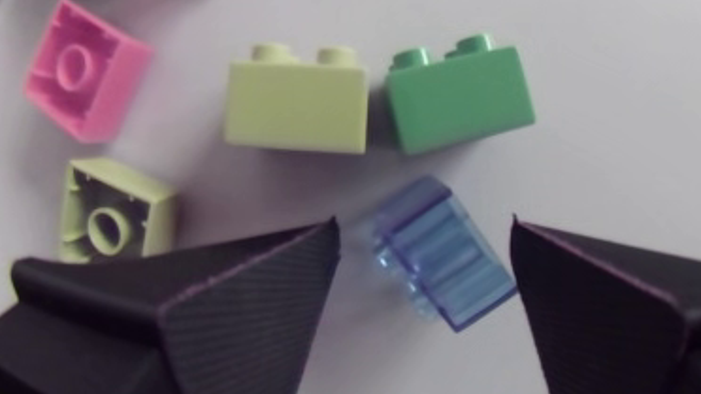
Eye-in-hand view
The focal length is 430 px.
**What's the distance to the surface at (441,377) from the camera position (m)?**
Somewhere near 0.134 meters.

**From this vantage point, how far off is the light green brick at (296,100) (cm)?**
About 9.1 centimeters from the camera.

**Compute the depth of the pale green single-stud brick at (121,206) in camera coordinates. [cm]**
The pale green single-stud brick at (121,206) sits about 10.8 centimeters away.

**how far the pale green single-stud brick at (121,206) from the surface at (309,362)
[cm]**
About 7.5 centimeters apart.

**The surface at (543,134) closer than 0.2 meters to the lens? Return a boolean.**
True

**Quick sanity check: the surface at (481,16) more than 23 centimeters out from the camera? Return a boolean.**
False

